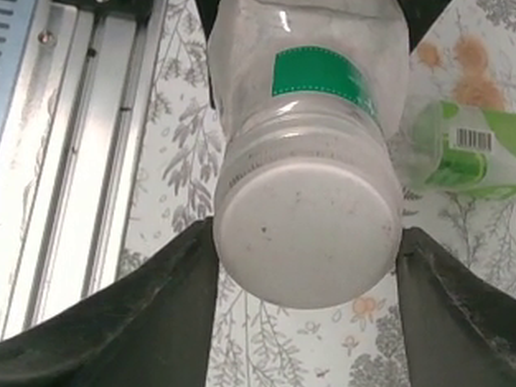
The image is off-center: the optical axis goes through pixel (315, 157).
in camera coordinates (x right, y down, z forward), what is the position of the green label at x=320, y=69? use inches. 0.1, -0.9, 6.4
